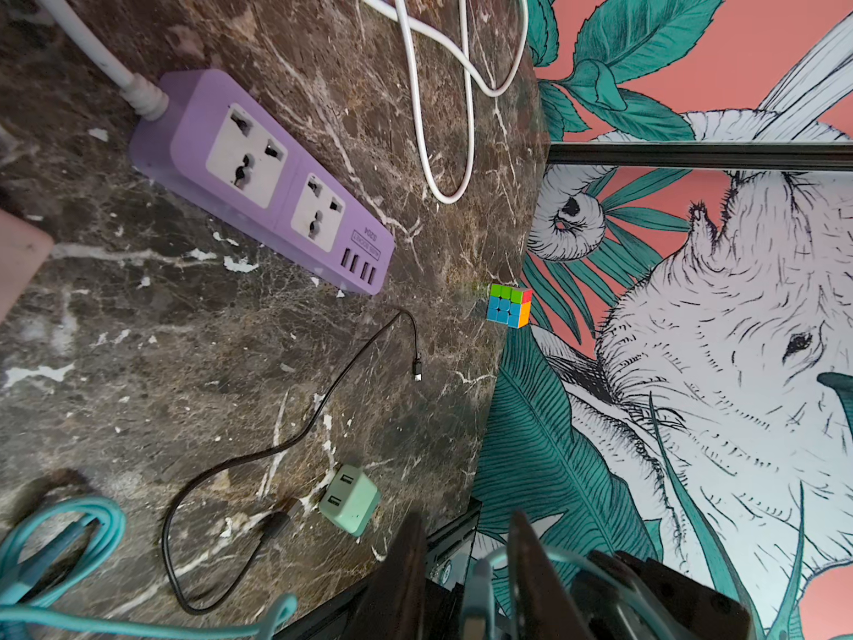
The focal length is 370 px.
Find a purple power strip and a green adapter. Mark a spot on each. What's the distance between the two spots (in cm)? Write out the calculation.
Purple power strip: pixel (170, 145), depth: about 15.1 cm
Green adapter: pixel (353, 496), depth: about 31.6 cm
Difference in the image plane: about 20.9 cm
Depth difference = 31.6 - 15.1 = 16.5 cm
Distance = sqrt(difference in the image plane^2 + depth difference^2) = sqrt(20.9^2 + 16.5^2) = 26.6 cm
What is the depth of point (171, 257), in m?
0.185
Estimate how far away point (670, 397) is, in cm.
67.0
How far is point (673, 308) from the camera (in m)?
0.702
